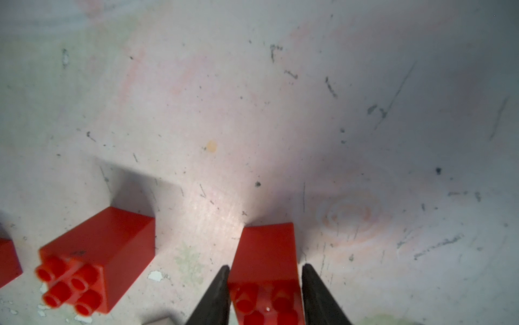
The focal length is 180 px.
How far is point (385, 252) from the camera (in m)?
0.11
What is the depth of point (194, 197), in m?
0.12
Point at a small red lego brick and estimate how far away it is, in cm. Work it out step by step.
Location: (96, 259)
Endpoints: (78, 225), (121, 297)
Size in the image = sqrt((121 - 78)^2 + (297 - 225)^2) = 84 px
Physical size ≈ 4.4 cm
Depth = focal length * physical size / size in the image = 180 * 4.4 / 84 = 9.4 cm
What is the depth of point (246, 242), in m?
0.10
